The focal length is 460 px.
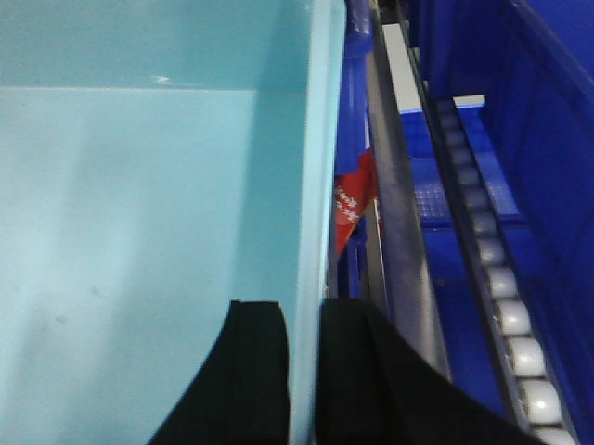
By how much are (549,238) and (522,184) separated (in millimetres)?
81

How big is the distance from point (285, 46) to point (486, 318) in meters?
0.31

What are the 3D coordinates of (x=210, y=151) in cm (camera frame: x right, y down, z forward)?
(-3.9, -2.5, 20.7)

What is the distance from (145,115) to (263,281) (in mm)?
98

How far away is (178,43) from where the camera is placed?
23.1 centimetres

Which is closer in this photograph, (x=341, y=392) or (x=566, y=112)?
(x=341, y=392)

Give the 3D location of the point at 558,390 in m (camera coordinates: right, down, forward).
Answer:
(0.207, 0.146, 0.366)

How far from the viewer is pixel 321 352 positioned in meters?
0.10

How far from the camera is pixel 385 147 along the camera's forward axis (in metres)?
0.55

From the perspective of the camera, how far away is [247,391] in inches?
3.14

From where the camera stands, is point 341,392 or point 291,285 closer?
point 341,392

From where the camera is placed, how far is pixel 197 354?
0.21 metres

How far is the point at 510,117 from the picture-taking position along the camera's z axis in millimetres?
512

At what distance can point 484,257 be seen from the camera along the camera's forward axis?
0.46 metres

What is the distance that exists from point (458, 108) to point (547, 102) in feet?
0.66

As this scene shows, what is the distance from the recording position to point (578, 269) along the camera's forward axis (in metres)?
0.38

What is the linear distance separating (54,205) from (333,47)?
5.60 inches

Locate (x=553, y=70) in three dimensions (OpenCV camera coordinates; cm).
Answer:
(21.7, -11.6, 39.1)

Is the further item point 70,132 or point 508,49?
point 508,49

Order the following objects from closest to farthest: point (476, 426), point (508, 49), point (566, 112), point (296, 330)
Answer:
point (476, 426), point (296, 330), point (566, 112), point (508, 49)

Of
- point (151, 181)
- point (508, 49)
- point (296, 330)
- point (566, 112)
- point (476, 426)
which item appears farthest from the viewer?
point (508, 49)

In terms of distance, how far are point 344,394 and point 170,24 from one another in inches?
8.27

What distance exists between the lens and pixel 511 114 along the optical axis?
0.51 meters
